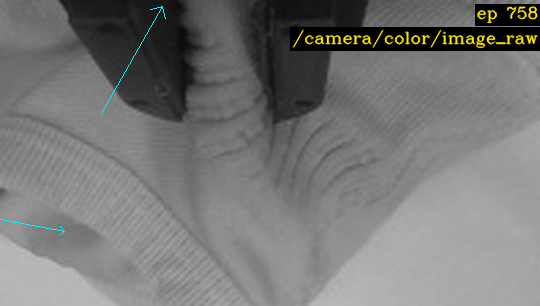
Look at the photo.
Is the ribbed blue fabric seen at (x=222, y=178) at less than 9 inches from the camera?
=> Yes.
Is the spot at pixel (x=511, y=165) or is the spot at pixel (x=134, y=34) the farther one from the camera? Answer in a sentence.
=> Comparing the spot at pixel (x=134, y=34) and the spot at pixel (x=511, y=165), the more distant object is the spot at pixel (x=511, y=165).
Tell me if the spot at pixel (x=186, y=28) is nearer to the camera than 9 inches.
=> Yes.
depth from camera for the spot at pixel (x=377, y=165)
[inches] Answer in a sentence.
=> In camera coordinates, the spot at pixel (x=377, y=165) has a depth of 6.5 inches.
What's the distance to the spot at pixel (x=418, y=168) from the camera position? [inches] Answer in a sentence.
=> The camera sees the spot at pixel (x=418, y=168) at a depth of 6.7 inches.
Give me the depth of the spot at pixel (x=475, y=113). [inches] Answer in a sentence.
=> The depth of the spot at pixel (x=475, y=113) is 6.2 inches.
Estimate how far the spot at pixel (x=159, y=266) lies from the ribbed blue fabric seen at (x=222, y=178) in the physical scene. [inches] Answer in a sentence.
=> Taking depth into account, the ribbed blue fabric seen at (x=222, y=178) and the spot at pixel (x=159, y=266) are 1.4 inches apart.
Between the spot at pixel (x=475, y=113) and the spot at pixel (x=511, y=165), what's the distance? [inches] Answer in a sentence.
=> Between the spot at pixel (x=475, y=113) and the spot at pixel (x=511, y=165), the distance is 1.9 inches.
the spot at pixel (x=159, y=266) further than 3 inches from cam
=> Yes.
